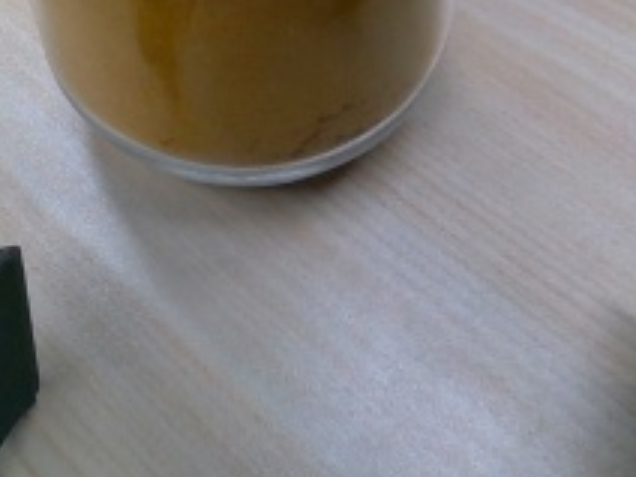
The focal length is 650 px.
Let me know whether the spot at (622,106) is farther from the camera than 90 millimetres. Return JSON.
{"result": true}
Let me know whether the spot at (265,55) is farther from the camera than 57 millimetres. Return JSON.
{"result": true}
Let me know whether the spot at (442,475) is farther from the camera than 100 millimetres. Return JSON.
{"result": true}
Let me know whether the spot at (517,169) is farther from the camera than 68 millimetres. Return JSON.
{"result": true}
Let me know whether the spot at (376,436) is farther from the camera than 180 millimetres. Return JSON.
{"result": false}
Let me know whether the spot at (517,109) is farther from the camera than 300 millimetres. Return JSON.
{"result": false}
